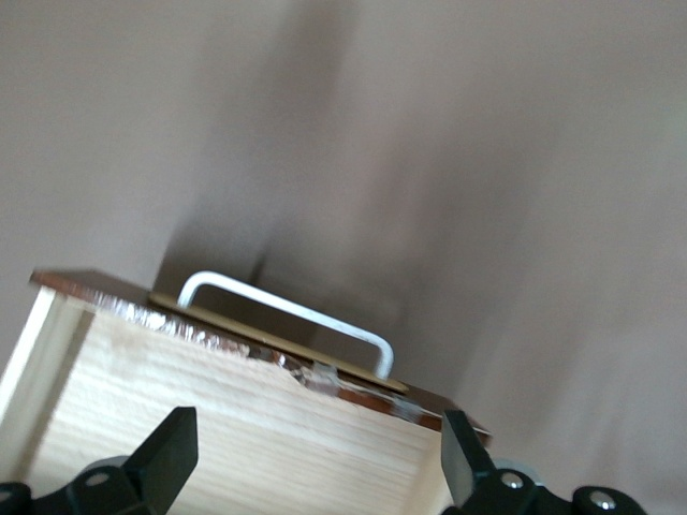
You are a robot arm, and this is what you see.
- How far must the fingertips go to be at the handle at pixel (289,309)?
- My estimate: 6.2 inches.
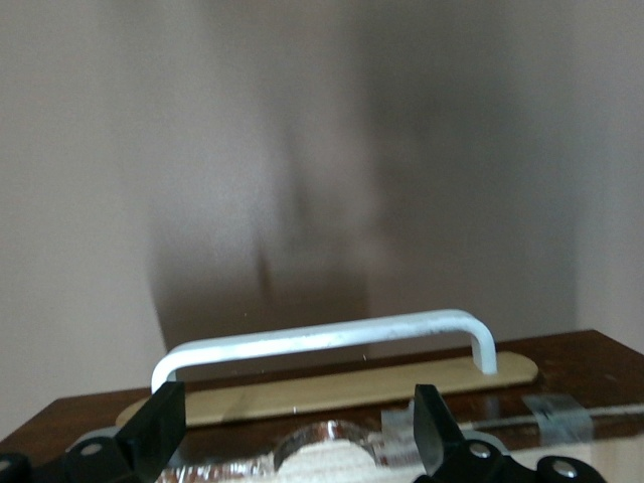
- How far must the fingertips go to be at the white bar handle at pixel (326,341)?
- My estimate: 1.1 inches.
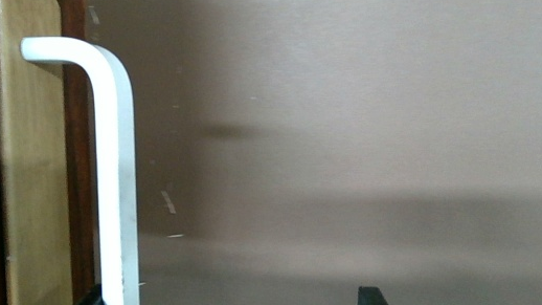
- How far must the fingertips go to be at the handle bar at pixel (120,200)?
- My estimate: 2.7 inches.
